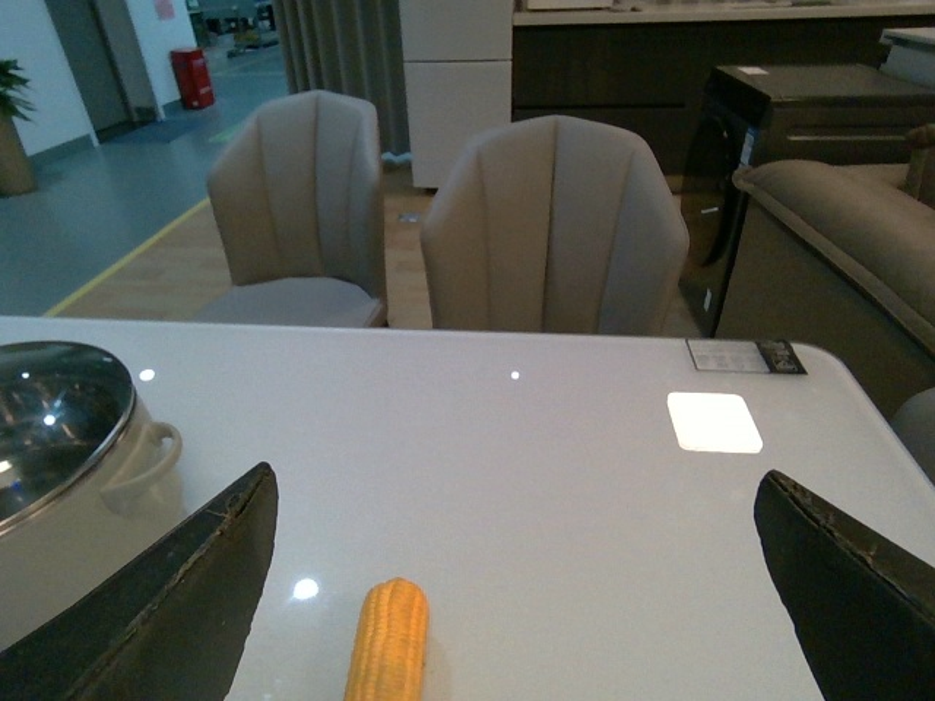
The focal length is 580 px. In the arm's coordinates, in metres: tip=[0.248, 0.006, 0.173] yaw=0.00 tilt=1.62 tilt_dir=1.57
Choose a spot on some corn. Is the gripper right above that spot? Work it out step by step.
Corn: at (387, 643)
Going straight down, the gripper lands: below the image
Offset right in the image ≈ -0.069 m
Offset up in the image ≈ 0.170 m
Image right, in the arm's axes = (cos(yaw), sin(yaw)) = (cos(0.00), sin(0.00)) = (1.000, 0.000)
Image up, in the arm's axes = (-sin(yaw), cos(yaw)) = (0.000, 1.000)
Move = offset right × image right + offset up × image up = -0.069 × (1.000, 0.000) + 0.170 × (0.000, 1.000) = (-0.069, 0.170) m
Goal = tip + move = (0.248, 0.006) + (-0.069, 0.170) = (0.179, 0.176) m
Distance to move = √((-0.069)² + 0.170²) = 0.183 m
Lined up (within 0.02 m)? 0.183 ≥ 0.02, so no
